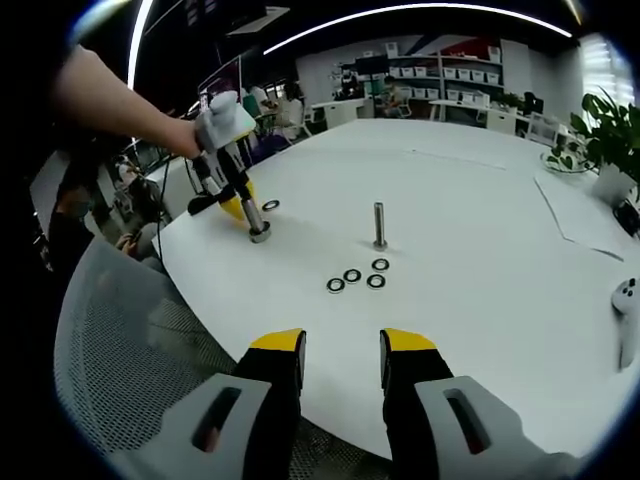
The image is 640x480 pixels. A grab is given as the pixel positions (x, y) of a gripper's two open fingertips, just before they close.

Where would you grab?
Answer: [[369, 218], [391, 237]]

